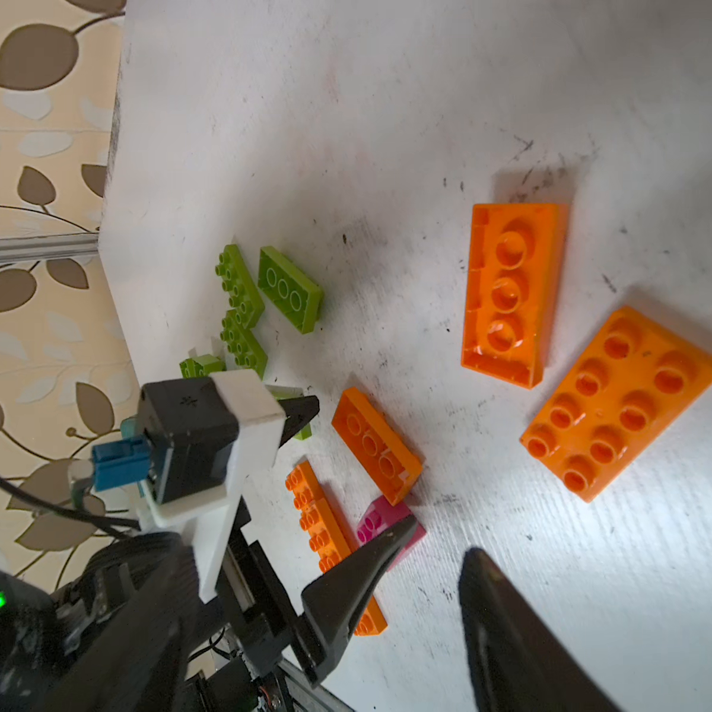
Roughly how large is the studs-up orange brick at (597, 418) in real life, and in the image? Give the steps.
True size ≈ 6.1 cm
Endpoints: (550, 470), (675, 334)
Apparent size = √((675 - 550)² + (470 - 334)²) = 185 px
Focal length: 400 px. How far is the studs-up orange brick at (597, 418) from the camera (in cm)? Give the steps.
Depth = focal length · true size / apparent size = 400 · 6.1 / 185 = 13.2 cm
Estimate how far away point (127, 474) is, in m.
0.163
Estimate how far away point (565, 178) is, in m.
0.140
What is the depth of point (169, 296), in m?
0.475
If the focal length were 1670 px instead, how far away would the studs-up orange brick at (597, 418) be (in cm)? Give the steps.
Depth = focal length · true size / apparent size = 1670 · 6.1 / 185 = 55.1 cm
